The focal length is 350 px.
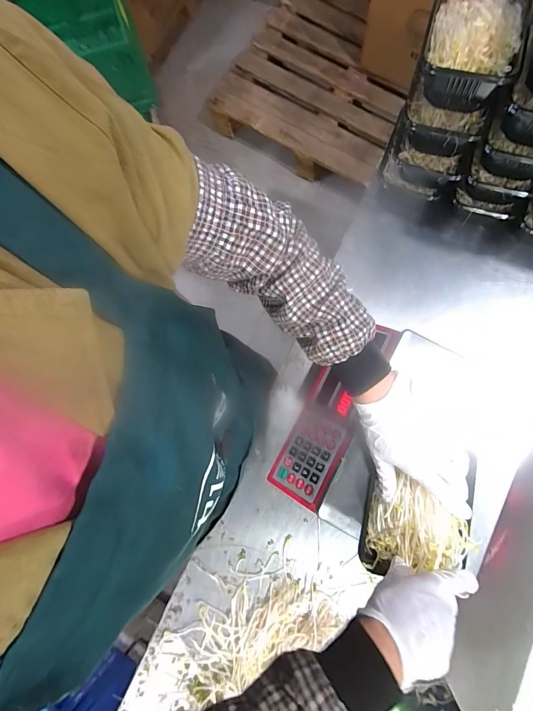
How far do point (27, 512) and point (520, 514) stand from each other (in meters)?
0.588

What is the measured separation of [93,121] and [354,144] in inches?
59.40

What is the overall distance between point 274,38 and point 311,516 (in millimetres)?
1982

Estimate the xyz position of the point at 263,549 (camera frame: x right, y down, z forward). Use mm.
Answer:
(3, 312, 581)

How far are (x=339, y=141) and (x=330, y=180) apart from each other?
0.166 m

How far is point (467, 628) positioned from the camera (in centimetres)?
44.9

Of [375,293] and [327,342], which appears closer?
[327,342]

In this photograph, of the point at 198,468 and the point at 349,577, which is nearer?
the point at 198,468

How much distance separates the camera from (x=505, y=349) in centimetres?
57.7

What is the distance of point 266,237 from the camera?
1.026 ft

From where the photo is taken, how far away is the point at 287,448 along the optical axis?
555 mm

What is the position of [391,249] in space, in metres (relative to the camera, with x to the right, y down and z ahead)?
(0.247, -0.207, 0.644)

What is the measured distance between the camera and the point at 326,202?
1585 mm

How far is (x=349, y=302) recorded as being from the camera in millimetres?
350

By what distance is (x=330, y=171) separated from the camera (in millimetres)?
1429

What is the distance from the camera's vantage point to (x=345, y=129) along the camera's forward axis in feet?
4.766

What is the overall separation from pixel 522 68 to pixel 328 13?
6.035ft

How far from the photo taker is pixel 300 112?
149.6 centimetres

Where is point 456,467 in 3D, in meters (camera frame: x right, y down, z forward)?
(0.214, 0.122, 0.367)

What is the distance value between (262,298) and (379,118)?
148.9 cm

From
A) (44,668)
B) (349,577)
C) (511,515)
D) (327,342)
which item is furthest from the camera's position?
(349,577)

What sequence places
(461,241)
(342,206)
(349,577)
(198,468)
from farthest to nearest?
(342,206) → (461,241) → (349,577) → (198,468)

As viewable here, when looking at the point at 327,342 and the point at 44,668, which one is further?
the point at 327,342
